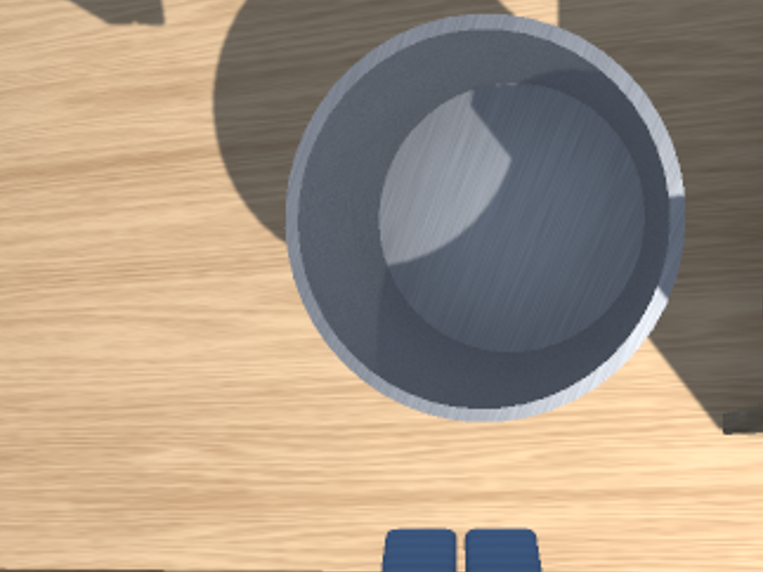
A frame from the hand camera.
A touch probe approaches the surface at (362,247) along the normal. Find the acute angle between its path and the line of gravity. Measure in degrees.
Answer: 87°.
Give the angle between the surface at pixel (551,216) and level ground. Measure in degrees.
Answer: 0°.
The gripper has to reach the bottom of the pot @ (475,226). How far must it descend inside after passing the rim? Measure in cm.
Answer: 9 centimeters.
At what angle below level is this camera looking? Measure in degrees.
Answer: 74°.
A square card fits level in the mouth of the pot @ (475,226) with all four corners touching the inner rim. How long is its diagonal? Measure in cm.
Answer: 12 centimeters.
